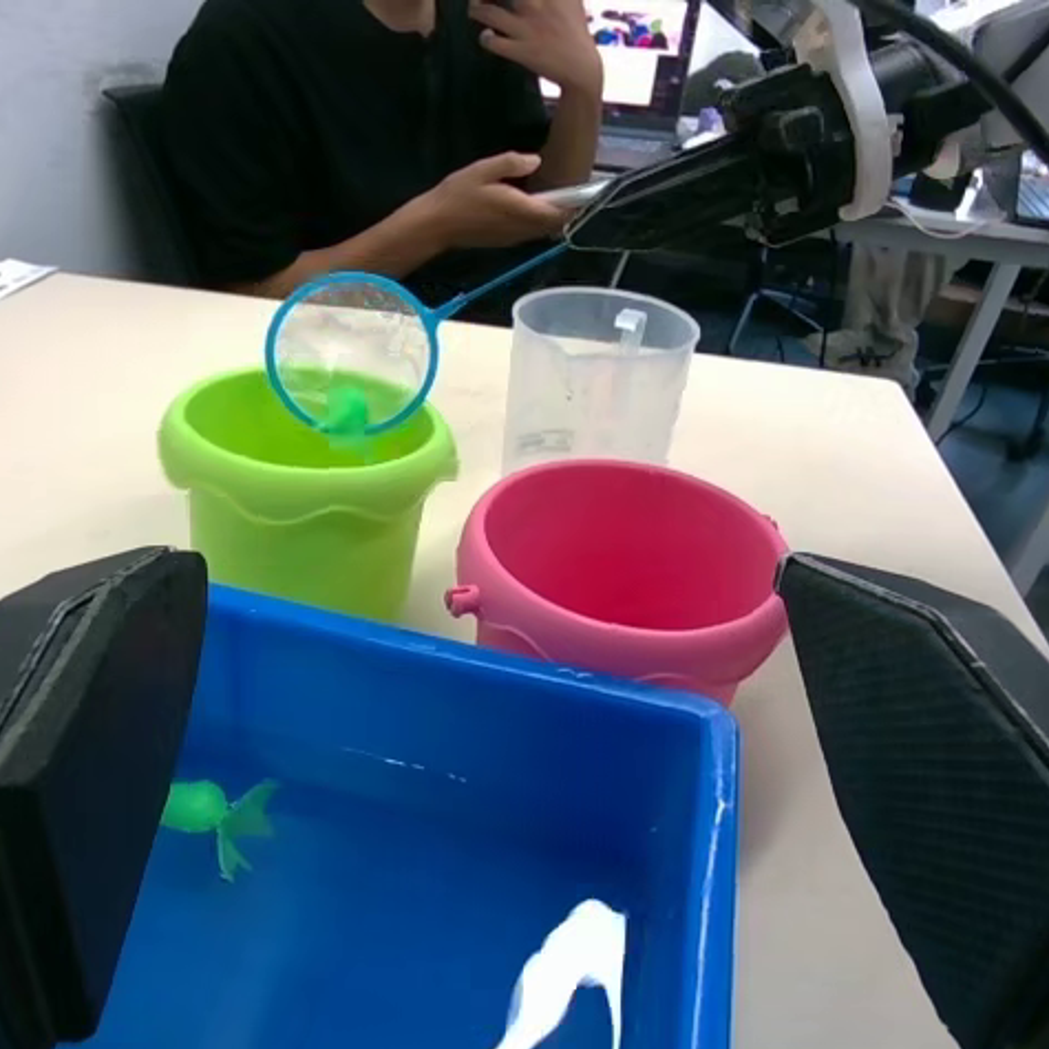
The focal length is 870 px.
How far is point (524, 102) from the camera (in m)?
0.946
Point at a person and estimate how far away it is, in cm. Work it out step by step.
Position in the image: (385, 133)
Endpoints: (162, 149), (597, 149)
Apparent size = 597 − 162 = 435 px
True size ≈ 44.9 cm
Depth = focal length × true size ÷ apparent size = 870 × 44.9 ÷ 435 = 89.8 cm
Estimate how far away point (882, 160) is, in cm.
29.0
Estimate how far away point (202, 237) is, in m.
0.893
